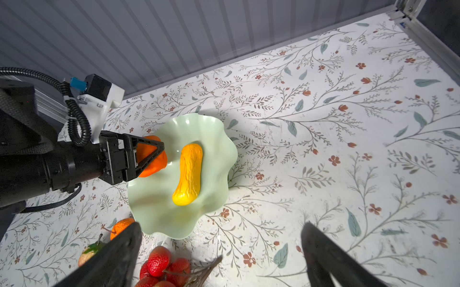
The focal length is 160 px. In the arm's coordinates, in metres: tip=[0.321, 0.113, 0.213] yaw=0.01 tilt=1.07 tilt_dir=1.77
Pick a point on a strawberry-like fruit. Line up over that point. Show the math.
Strawberry-like fruit: at (158, 260)
Spot straight below the gripper: (262, 243)
Offset right in the picture ≈ -0.152 m
Offset up in the picture ≈ -0.019 m
Picture right, in the arm's axes = (cos(yaw), sin(yaw)) = (cos(0.01), sin(0.01)) = (1.000, 0.010)
Picture up, in the arm's axes = (-sin(yaw), cos(yaw)) = (-0.010, 1.000)
Move = offset right × picture right + offset up × picture up = -0.152 × (1.000, 0.010) + (-0.019) × (-0.010, 1.000) = (-0.152, -0.021) m
New position = tip + move = (0.321, 0.113) + (-0.152, -0.021) = (0.169, 0.092) m
Distance to move = √((-0.152)² + (-0.021)²) = 0.153 m
Lined up already (within 0.02 m)? 0.153 ≥ 0.02, so no
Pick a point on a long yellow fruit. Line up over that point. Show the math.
Long yellow fruit: at (187, 190)
Spot straight below the gripper: (262, 243)
Offset right in the picture ≈ -0.118 m
Offset up in the picture ≈ 0.078 m
Picture right, in the arm's axes = (cos(yaw), sin(yaw)) = (cos(0.01), sin(0.01)) = (1.000, 0.010)
Picture up, in the arm's axes = (-sin(yaw), cos(yaw)) = (-0.010, 1.000)
Move = offset right × picture right + offset up × picture up = -0.118 × (1.000, 0.010) + 0.078 × (-0.010, 1.000) = (-0.119, 0.077) m
New position = tip + move = (0.321, 0.113) + (-0.119, 0.077) = (0.202, 0.190) m
Distance to move = √((-0.119)² + 0.077²) = 0.142 m
Lined up already (within 0.02 m)? 0.142 ≥ 0.02, so no
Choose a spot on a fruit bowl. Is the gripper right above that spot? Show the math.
Fruit bowl: at (163, 217)
Spot straight below the gripper: (262, 243)
Offset right in the picture ≈ -0.168 m
Offset up in the picture ≈ 0.040 m
Picture right, in the arm's axes = (cos(yaw), sin(yaw)) = (cos(0.01), sin(0.01)) = (1.000, 0.010)
Picture up, in the arm's axes = (-sin(yaw), cos(yaw)) = (-0.010, 1.000)
Move = offset right × picture right + offset up × picture up = -0.168 × (1.000, 0.010) + 0.040 × (-0.010, 1.000) = (-0.168, 0.038) m
New position = tip + move = (0.321, 0.113) + (-0.168, 0.038) = (0.153, 0.151) m
Distance to move = √((-0.168)² + 0.038²) = 0.172 m
Lined up (within 0.02 m)? 0.172 ≥ 0.02, so no
